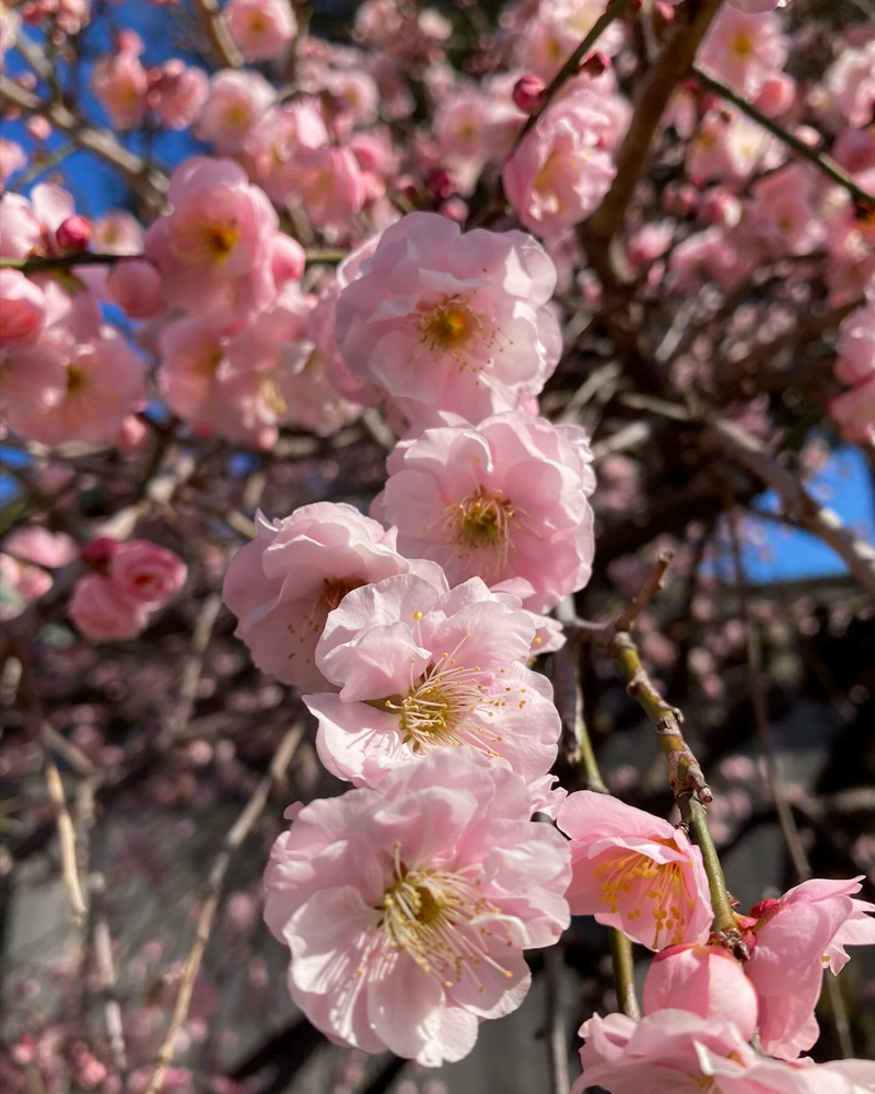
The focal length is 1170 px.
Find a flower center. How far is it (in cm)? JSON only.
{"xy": [439, 921], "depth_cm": 11.4}
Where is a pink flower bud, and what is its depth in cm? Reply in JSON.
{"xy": [701, 986], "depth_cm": 9.9}
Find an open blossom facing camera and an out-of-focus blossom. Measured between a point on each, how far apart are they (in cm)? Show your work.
Open blossom facing camera: pixel (416, 905), depth ≈ 11.4 cm
Out-of-focus blossom: pixel (634, 872), depth ≈ 12.3 cm
Offset in the image plane ≈ 2.3 cm
Depth offset = 12.3 − 11.4 = 0.9 cm
Straight-line distance = √(offset in the image plane² + depth offset²) = √(2.3² + 0.9²) = 2.5 cm
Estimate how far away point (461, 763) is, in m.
0.10
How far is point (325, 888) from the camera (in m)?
0.11
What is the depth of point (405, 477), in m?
0.14
